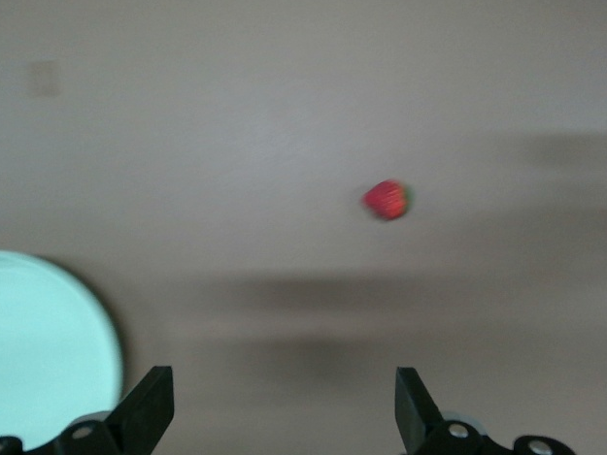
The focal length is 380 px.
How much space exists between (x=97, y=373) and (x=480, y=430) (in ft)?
1.121

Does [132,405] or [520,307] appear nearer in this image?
[132,405]

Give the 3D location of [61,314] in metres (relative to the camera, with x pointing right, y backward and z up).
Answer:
(-0.207, -0.321, -0.075)

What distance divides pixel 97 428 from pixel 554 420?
0.392 metres

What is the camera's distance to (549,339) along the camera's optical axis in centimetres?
33.6

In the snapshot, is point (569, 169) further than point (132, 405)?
Yes

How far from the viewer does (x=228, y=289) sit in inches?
12.95

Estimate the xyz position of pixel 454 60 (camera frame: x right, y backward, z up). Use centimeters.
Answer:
(13.0, -32.3, 14.4)

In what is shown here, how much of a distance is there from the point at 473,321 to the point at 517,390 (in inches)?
3.07

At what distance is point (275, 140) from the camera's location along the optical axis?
0.324 metres

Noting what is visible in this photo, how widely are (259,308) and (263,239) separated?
0.061m

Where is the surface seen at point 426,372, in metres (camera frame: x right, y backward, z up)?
(0.112, -0.335, -0.131)

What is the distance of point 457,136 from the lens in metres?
0.327

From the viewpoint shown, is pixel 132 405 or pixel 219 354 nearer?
pixel 132 405

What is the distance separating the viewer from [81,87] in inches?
12.57

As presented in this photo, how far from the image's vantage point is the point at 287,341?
13.06 inches

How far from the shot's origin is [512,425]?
13.34 inches

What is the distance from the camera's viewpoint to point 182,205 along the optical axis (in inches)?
12.80

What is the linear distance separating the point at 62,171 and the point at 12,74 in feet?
0.291

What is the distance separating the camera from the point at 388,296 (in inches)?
13.07

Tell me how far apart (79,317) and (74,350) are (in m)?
0.029
